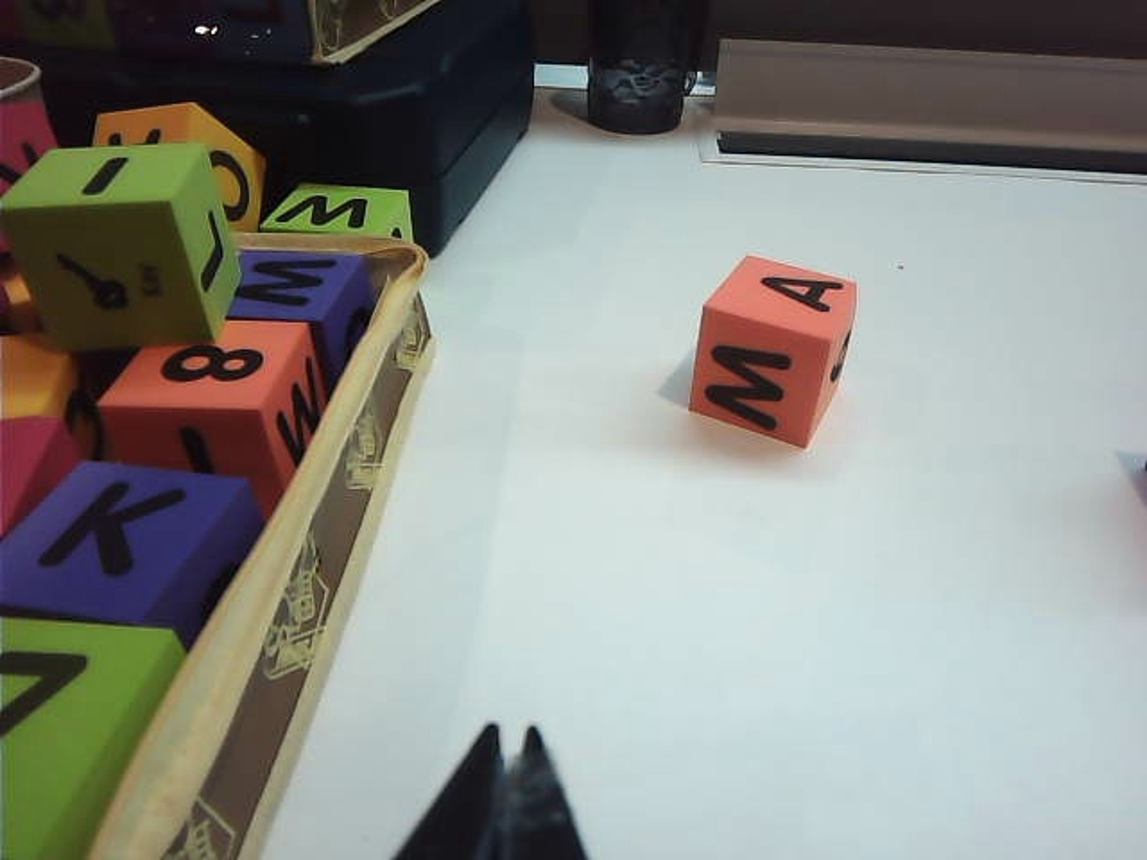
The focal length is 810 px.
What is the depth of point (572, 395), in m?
0.347
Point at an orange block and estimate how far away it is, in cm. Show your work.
Pixel: (775, 350)
Opposite edges: (749, 431), (791, 266)
Span in pixels = √((791 − 749)² + (431 − 266)²) = 170 px
True span ≈ 7.0 cm
Depth = focal length × true span / span in pixels = 810 × 7.0 / 170 = 33.4 cm
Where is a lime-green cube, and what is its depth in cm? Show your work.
Pixel: (124, 242)
Opposite edges: (113, 146), (127, 346)
Span in pixels = √((127 − 113)² + (346 − 146)²) = 200 px
True span ≈ 6.8 cm
Depth = focal length × true span / span in pixels = 810 × 6.8 / 200 = 27.5 cm
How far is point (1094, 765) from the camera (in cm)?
22.0
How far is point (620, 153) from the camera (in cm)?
57.6
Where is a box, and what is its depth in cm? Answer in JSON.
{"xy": [325, 540], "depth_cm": 24.1}
